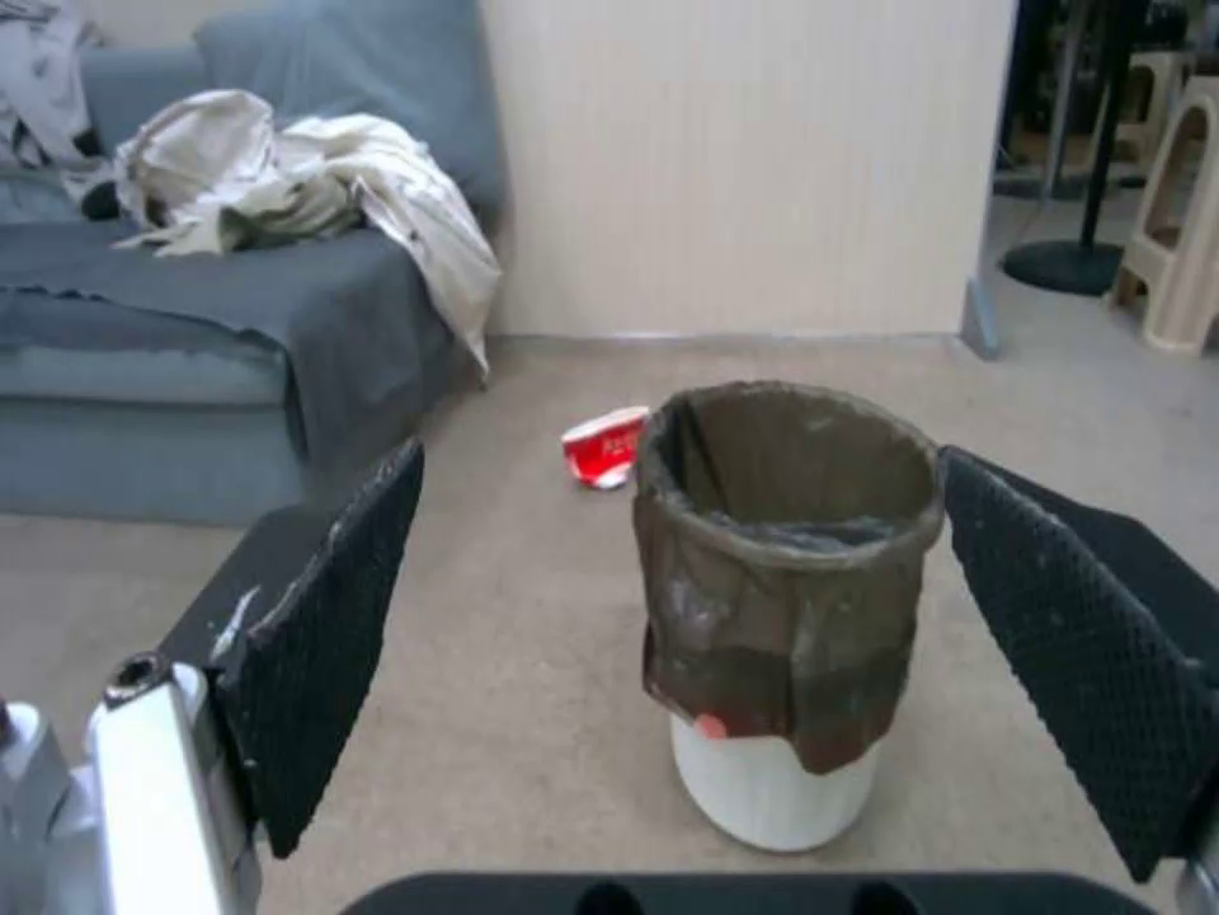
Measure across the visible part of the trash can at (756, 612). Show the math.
Physical size ≈ 20.1 cm
Opposite edges: (647, 598), (913, 634)
Size in the image = √((913 − 647)² + (634 − 598)²) = 268 px
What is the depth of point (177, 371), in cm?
87.2
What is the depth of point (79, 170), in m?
1.394
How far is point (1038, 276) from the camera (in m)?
1.708
